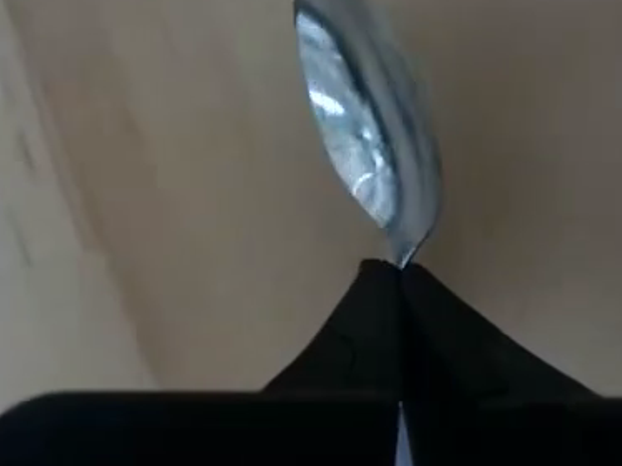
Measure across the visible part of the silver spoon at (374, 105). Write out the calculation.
True size ~ 2.0 cm
Edge pixels: (320, 127), (419, 88)
Size in pixels = sqrt((419 - 320)**2 + (127 - 88)**2) = 106 px
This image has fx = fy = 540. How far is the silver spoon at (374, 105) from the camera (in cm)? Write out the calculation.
Depth = focal length * true size / size in pixels = 540 * 2.0 / 106 = 10.2 cm
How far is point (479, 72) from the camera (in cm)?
10.1
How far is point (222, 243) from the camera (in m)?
0.117
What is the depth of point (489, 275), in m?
0.111
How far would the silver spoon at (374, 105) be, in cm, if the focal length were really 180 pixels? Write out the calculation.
Depth = focal length * true size / size in pixels = 180 * 2.0 / 106 = 3.4 cm
